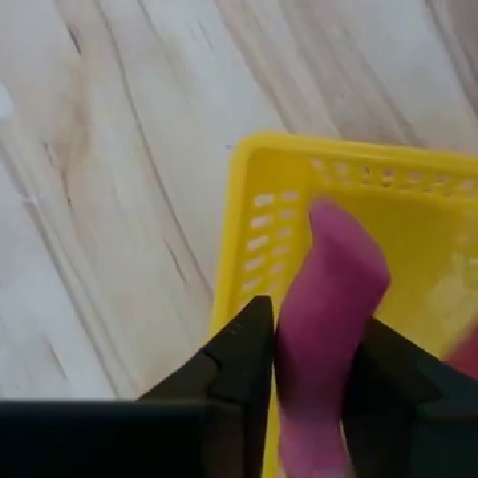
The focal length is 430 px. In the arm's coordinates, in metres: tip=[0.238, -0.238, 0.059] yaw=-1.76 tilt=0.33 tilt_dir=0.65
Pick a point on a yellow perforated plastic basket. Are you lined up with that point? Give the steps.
Yellow perforated plastic basket: at (286, 226)
Spot straight below the gripper: (301, 313)
Offset right in the picture ≈ -0.014 m
Offset up in the picture ≈ 0.017 m
Picture right, in the arm's axes = (cos(yaw), sin(yaw)) = (cos(-1.76), sin(-1.76)) = (-0.188, -0.982)
Picture up, in the arm's axes = (-sin(yaw), cos(yaw)) = (0.982, -0.188)
Move = offset right × picture right + offset up × picture up = -0.014 × (-0.188, -0.982) + 0.017 × (0.982, -0.188) = (0.019, 0.011) m
Goal = tip + move = (0.238, -0.238) + (0.019, 0.011) = (0.257, -0.227) m
Length of the move = √(0.019² + 0.011²) = 0.022 m
Lined up (within 0.02 m)? 0.022 ≥ 0.02, so no
